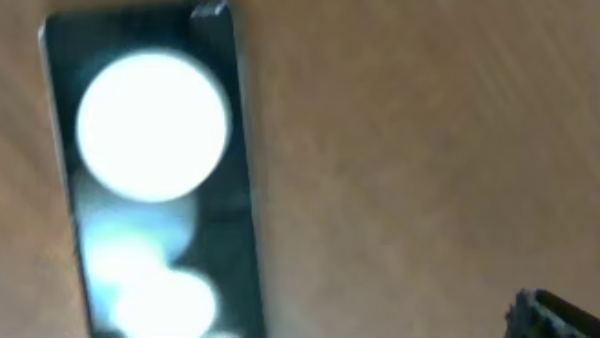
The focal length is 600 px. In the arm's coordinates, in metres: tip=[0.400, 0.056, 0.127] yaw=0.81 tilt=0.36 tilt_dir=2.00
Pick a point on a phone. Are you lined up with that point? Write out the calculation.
Phone: at (139, 59)
Where the gripper would land: (187, 152)
Error right in the image ≈ -0.018 m
Error up in the image ≈ 0.036 m
Image right, in the arm's axes = (cos(yaw), sin(yaw)) = (cos(0.81), sin(0.81)) = (0.689, 0.724)
Image up, in the arm's axes = (-sin(yaw), cos(yaw)) = (-0.724, 0.689)
Move = error right · image right + error up · image up = -0.018 · (0.689, 0.724) + 0.036 · (-0.724, 0.689) = (-0.038, 0.012) m
New position = tip + move = (0.400, 0.056) + (-0.038, 0.012) = (0.362, 0.068) m
Length of the move = √((-0.038)² + 0.012²) = 0.040 m
Lined up (within 0.02 m)? 0.040 ≥ 0.02, so no
